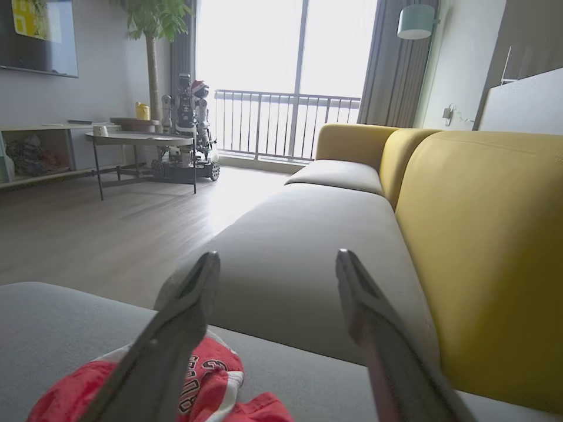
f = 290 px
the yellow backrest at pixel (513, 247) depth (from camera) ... 0.4 meters
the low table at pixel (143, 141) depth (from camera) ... 2.2 meters
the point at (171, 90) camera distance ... 3.8 meters
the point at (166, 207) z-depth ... 2.1 meters
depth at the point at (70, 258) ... 1.3 meters
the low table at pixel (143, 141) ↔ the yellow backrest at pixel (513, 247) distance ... 2.3 meters
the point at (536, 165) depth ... 0.4 meters
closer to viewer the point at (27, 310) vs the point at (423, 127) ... the point at (27, 310)
